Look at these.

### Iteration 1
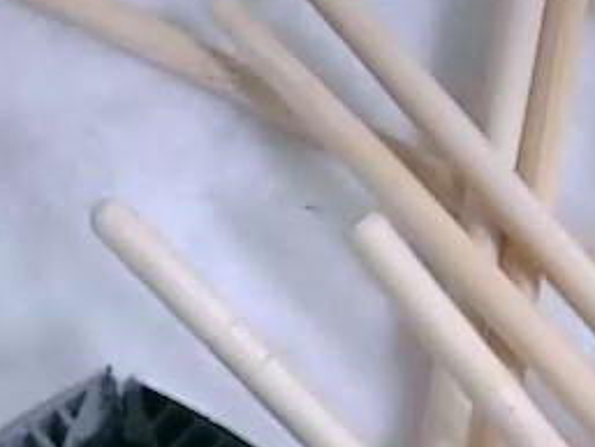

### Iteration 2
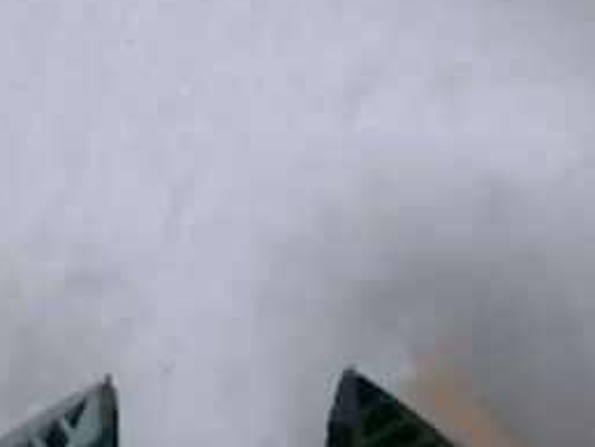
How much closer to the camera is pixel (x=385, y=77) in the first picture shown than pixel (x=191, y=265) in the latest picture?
6 centimetres
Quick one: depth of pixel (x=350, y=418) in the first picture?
around 14 centimetres
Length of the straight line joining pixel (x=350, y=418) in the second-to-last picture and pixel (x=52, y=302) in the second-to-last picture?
around 4 centimetres
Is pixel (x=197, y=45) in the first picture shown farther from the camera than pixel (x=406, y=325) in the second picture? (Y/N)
N
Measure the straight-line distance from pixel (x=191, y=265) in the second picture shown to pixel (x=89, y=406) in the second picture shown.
around 9 centimetres
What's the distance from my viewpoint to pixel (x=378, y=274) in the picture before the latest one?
around 13 centimetres
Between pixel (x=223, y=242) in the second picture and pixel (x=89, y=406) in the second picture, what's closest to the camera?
pixel (x=89, y=406) in the second picture
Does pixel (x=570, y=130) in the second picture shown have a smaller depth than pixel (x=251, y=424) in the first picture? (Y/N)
N
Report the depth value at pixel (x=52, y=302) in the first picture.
around 14 centimetres
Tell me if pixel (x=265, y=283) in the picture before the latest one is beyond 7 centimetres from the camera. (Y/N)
Y
